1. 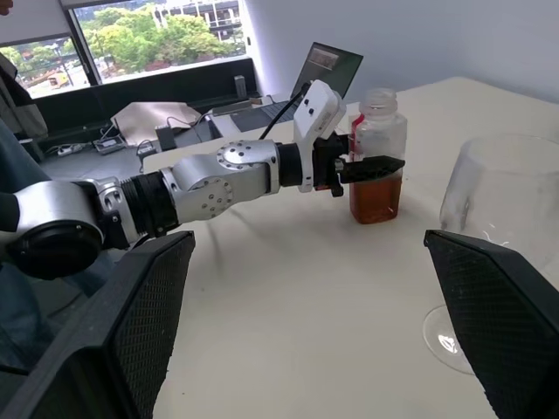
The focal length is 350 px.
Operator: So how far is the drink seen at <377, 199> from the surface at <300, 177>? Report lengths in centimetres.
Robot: Roughly 9.4 cm
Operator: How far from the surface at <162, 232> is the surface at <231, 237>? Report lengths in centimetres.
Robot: Roughly 10.3 cm
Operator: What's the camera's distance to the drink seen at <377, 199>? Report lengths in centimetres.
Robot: Roughly 39.5 cm
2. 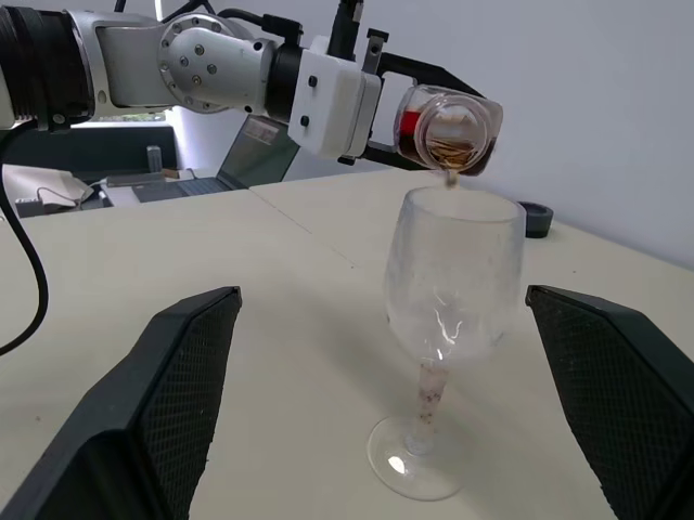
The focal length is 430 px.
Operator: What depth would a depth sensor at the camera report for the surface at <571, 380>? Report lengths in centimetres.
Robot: Roughly 8.3 cm
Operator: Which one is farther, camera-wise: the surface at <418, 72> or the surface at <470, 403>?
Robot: The surface at <470, 403>
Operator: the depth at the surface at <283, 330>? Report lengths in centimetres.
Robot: Roughly 39.4 cm
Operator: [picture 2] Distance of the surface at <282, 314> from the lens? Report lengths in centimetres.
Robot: Roughly 41.4 cm
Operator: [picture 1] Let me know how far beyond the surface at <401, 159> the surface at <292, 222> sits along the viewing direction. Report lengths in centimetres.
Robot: Roughly 6.8 cm
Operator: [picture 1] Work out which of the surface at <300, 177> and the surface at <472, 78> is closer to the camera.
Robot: The surface at <300, 177>
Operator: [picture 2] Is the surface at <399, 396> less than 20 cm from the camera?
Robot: No
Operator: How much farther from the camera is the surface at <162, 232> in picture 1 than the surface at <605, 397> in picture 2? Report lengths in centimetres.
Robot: 28.1 cm
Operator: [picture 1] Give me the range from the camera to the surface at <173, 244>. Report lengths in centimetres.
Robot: Roughly 8.9 cm
